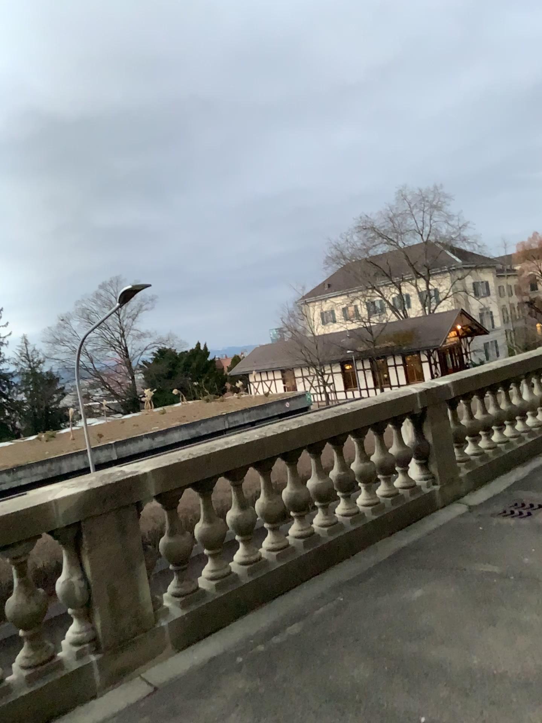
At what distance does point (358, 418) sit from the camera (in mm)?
4793

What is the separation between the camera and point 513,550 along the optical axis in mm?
3928

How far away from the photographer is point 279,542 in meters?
4.18

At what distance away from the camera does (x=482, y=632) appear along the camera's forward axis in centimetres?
296

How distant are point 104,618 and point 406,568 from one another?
199 cm

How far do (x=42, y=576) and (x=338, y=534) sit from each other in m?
2.18

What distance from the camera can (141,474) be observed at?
135 inches

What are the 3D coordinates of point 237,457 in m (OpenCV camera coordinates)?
(-0.21, 0.68, 3.94)

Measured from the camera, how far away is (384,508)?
4.85m

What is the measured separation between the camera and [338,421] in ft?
15.2

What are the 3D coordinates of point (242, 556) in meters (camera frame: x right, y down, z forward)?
(-0.18, 1.35, 3.99)

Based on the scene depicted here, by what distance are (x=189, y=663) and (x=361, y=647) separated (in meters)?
0.94

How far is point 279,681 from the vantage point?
9.51ft

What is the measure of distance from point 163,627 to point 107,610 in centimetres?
37

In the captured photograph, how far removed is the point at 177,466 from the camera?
3.67 metres

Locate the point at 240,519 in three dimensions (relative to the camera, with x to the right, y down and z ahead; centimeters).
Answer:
(-20, 111, 402)
